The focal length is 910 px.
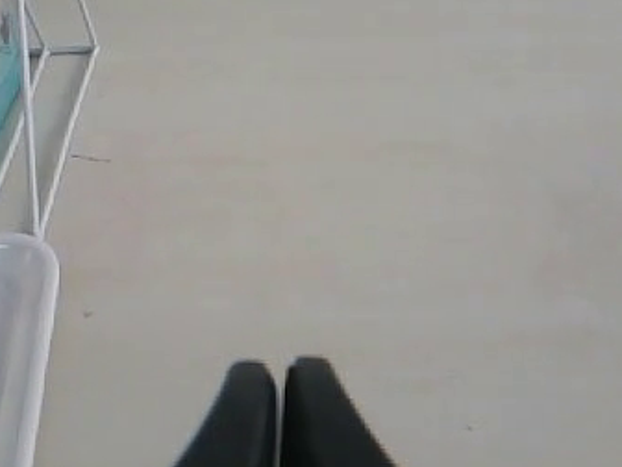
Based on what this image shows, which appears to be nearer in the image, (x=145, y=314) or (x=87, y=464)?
(x=87, y=464)

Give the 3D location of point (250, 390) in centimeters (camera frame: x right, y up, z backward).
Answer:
(-0.7, -1.8, -10.6)

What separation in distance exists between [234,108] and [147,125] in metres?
0.049

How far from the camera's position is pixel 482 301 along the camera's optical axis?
0.384m

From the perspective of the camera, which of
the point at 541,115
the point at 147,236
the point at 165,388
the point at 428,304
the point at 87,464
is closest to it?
the point at 87,464

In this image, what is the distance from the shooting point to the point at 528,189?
44.1 cm

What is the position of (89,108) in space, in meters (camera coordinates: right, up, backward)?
(-0.126, 0.071, -0.514)

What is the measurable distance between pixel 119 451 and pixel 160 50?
11.93 inches

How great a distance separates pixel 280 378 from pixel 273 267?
0.095 metres

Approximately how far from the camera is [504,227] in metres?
0.420

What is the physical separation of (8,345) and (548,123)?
11.55 inches

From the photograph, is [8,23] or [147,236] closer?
[147,236]

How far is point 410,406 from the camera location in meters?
0.342

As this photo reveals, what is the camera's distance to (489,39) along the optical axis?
0.559m

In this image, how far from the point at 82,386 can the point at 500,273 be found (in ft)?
0.590

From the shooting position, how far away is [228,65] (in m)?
0.546

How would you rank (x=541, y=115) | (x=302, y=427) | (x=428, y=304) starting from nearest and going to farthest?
(x=302, y=427)
(x=428, y=304)
(x=541, y=115)

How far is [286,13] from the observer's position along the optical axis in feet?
1.964

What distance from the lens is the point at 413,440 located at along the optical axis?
1.085ft

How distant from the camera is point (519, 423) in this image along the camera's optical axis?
1.100ft

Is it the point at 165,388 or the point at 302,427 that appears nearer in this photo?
the point at 302,427

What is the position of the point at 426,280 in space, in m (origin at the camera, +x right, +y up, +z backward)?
(0.050, -0.020, -0.395)

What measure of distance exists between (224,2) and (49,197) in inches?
9.02
